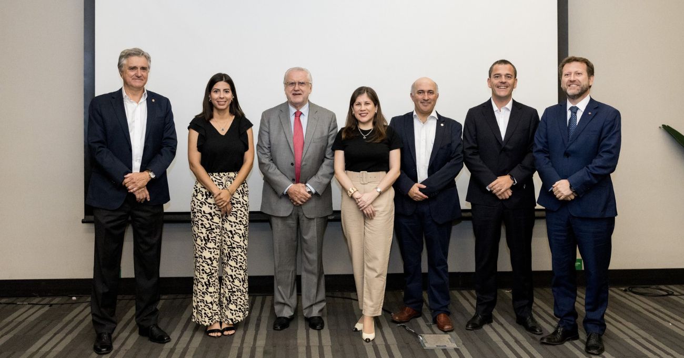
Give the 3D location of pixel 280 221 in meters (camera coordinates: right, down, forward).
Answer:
(-0.41, 0.28, 3.46)

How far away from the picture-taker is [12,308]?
3.91m

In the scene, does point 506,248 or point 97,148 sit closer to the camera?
point 97,148

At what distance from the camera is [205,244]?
323cm

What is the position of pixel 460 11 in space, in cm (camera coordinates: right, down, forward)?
(95, -134, 418)

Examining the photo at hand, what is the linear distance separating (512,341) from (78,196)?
3.43m

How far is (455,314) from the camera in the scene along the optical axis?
372cm

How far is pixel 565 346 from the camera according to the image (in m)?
3.10

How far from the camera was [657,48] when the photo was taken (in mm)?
4379

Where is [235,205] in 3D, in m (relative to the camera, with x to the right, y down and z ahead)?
(-0.67, 0.17, 3.29)

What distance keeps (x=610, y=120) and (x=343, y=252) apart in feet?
7.35

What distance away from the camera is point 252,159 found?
11.0 feet

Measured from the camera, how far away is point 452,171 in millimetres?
3367

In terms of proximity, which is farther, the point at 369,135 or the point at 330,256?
the point at 330,256

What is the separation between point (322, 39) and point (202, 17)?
95cm

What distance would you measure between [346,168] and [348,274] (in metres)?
1.31

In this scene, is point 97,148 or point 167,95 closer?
point 97,148

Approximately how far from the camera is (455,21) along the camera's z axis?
13.7 ft

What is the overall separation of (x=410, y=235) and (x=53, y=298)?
2.91 m

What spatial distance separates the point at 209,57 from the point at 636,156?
3.65 metres

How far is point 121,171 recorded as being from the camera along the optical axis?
10.1 ft
